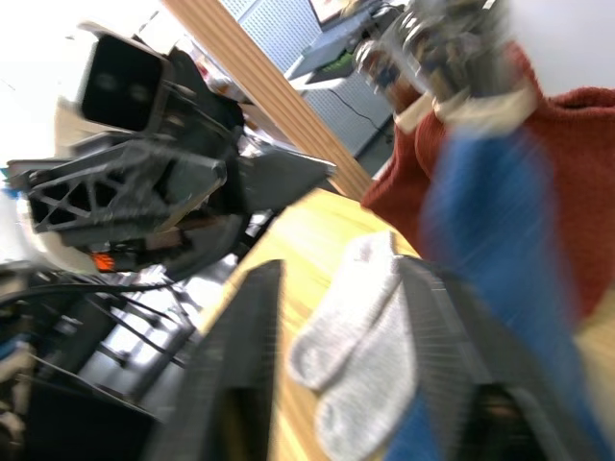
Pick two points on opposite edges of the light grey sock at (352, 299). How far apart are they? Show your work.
True size ≈ 19.6 cm
Edge pixels: (304, 386), (390, 233)
Size in pixels = √((390 − 304)² + (386 − 233)²) = 176 px
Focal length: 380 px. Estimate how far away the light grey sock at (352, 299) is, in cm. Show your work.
Depth = focal length × true size ÷ size in pixels = 380 × 19.6 ÷ 176 = 42.3 cm
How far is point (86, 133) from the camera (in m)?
0.166
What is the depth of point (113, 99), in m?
0.164
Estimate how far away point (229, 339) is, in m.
0.068
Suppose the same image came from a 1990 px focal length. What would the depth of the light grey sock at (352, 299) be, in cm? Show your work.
Depth = focal length × true size ÷ size in pixels = 1990 × 19.6 ÷ 176 = 221.6 cm
